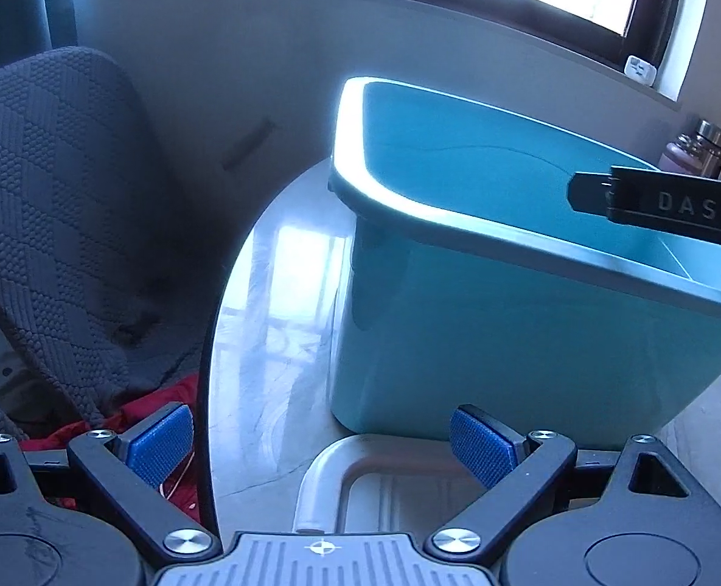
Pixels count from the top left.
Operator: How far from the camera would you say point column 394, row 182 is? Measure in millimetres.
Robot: 370
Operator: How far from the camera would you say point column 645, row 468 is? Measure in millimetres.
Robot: 81
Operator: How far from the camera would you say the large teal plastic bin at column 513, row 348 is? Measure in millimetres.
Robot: 224
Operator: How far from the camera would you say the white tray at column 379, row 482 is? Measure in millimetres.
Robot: 259
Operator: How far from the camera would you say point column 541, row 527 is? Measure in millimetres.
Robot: 62
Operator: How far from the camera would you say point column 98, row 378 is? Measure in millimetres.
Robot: 578
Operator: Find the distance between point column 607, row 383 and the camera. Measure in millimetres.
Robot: 245
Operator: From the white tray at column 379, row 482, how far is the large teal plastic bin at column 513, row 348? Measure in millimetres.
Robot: 113
